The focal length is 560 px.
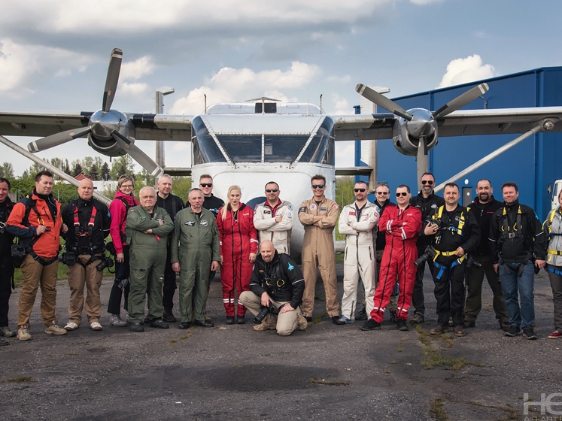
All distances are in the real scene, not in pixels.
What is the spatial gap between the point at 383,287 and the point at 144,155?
19.2 ft

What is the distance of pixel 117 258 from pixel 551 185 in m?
22.3

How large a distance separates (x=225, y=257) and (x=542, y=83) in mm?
22227

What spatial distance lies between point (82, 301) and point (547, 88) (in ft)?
77.3

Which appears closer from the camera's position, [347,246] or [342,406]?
[342,406]

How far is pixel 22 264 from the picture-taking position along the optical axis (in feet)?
21.4

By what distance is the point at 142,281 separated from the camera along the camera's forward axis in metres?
6.94

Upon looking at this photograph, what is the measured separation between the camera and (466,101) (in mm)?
10708

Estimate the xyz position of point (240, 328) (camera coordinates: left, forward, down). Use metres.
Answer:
(0.52, 7.11, 1.51)

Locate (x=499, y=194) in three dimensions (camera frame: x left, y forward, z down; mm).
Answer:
(-10636, 26984, -788)

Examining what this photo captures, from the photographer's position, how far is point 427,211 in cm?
740

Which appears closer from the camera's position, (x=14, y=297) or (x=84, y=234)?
(x=84, y=234)

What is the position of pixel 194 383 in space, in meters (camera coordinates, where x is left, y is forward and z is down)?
(0.75, 4.83, 1.51)

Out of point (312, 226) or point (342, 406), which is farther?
point (312, 226)

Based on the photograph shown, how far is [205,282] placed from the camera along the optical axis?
7.19 metres

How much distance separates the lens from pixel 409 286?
692 centimetres

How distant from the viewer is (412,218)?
22.5 feet

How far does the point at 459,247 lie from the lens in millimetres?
6591

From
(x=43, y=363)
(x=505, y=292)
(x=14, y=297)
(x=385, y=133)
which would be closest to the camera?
(x=43, y=363)

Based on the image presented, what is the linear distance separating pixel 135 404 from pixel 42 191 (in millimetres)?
3287

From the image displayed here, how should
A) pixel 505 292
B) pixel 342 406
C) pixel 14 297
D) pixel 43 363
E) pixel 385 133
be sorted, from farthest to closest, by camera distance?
pixel 385 133, pixel 14 297, pixel 505 292, pixel 43 363, pixel 342 406

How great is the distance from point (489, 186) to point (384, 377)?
10.1ft

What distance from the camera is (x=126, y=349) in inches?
238
